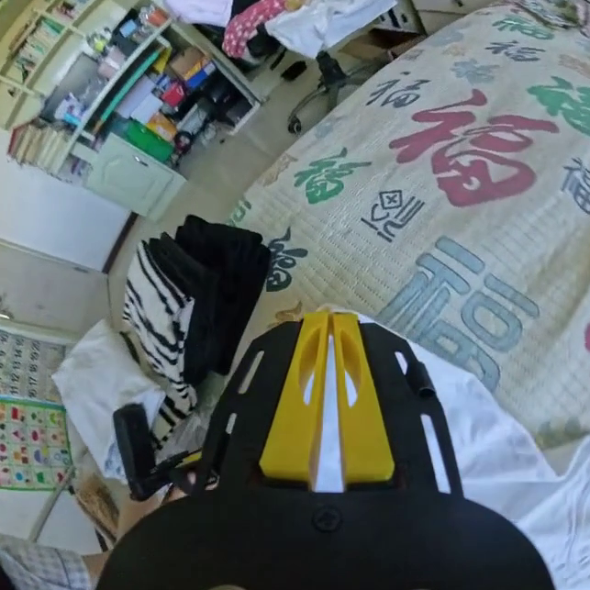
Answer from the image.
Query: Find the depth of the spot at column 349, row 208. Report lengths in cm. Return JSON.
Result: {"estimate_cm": 34.3}
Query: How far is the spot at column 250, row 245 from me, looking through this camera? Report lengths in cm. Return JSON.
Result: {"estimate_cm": 39.1}
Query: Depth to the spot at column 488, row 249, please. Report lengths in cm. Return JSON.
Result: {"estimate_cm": 21.1}
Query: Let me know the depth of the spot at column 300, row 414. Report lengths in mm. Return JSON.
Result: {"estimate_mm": 71}
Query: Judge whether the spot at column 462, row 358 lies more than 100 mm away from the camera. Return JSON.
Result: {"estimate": true}
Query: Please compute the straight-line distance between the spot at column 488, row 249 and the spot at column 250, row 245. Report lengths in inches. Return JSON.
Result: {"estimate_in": 12.5}
